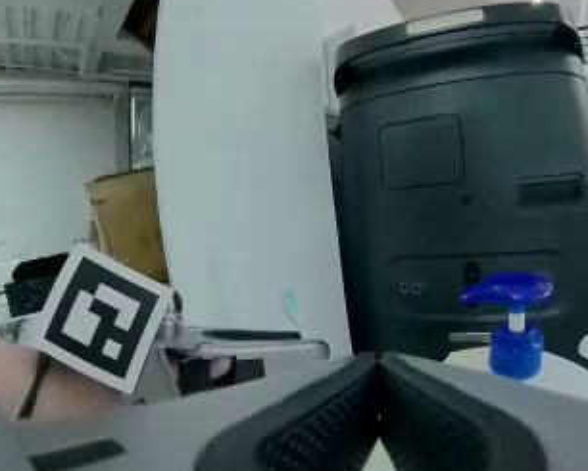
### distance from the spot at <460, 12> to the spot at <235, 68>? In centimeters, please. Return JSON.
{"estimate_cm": 36.9}

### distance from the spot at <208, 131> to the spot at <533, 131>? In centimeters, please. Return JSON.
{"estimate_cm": 51.1}

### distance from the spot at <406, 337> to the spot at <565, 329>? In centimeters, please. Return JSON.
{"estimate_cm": 31.2}

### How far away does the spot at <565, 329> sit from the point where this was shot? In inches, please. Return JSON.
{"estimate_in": 14.3}

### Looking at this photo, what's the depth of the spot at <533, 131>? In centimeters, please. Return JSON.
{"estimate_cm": 35.2}

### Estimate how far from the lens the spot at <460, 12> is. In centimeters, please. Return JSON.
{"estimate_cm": 33.4}

